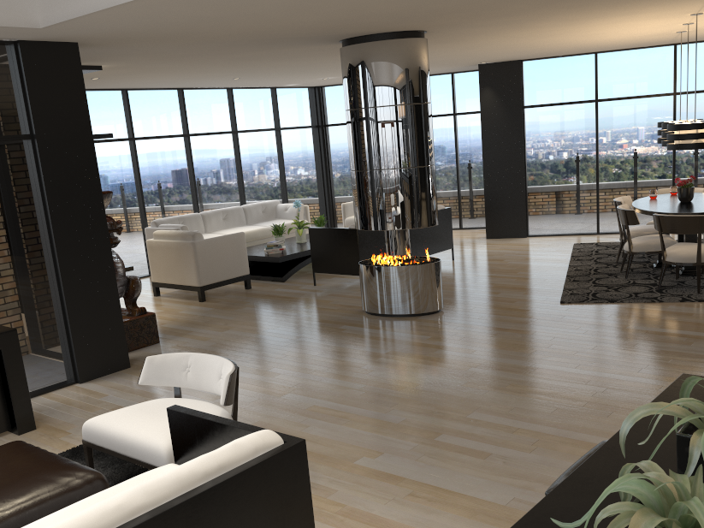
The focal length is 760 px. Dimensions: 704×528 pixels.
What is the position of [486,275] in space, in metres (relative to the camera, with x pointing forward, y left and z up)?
(9.35, -1.67, -0.15)

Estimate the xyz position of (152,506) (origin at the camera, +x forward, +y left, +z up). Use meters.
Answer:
(2.37, 0.63, -0.77)

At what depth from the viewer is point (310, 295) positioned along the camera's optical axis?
9103mm

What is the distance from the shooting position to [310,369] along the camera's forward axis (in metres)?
6.18

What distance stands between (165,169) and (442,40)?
5280mm

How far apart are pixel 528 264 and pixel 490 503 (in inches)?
257

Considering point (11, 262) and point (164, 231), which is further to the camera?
point (164, 231)

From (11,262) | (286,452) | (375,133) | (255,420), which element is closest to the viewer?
(286,452)

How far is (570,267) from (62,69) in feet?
20.2

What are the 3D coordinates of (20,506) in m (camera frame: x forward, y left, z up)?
(3.18, 1.40, -1.02)

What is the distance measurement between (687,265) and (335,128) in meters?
8.02

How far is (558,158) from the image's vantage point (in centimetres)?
1185

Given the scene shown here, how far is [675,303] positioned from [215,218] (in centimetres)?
722

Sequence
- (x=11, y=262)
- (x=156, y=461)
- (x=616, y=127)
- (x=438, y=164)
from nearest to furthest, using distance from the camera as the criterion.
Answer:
(x=156, y=461) < (x=11, y=262) < (x=616, y=127) < (x=438, y=164)

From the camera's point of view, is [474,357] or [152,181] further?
[152,181]

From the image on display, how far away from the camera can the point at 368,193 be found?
754 centimetres

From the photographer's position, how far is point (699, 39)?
421 inches

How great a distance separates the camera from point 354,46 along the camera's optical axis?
733cm

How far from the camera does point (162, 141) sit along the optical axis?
11683 mm

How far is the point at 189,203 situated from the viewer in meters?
12.1

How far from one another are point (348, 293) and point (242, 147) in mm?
4856

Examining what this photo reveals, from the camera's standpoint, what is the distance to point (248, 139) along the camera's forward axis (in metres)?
13.0

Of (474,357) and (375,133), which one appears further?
(375,133)
